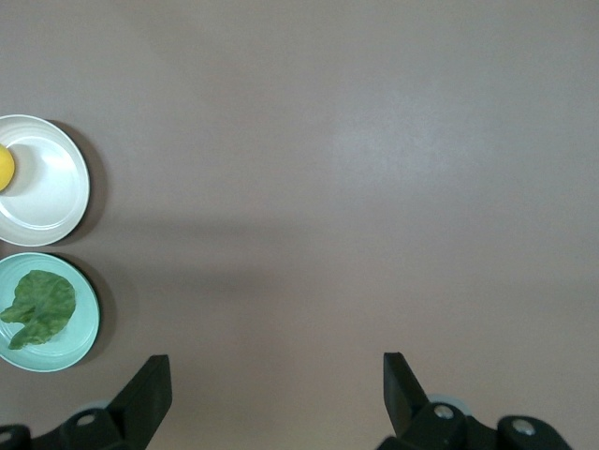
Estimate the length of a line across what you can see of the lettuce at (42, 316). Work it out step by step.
True size ≈ 8.8 cm
Edges: (14, 299), (61, 328)
Size in the image = sqrt((61 - 14)^2 + (328 - 299)^2) = 55 px
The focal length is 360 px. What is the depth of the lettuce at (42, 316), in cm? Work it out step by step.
Depth = focal length * true size / size in the image = 360 * 8.8 / 55 = 57.6 cm
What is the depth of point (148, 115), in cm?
54.6
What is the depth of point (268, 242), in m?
0.564
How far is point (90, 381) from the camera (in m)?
0.608
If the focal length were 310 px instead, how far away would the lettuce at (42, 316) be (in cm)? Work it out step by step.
Depth = focal length * true size / size in the image = 310 * 8.8 / 55 = 49.6 cm
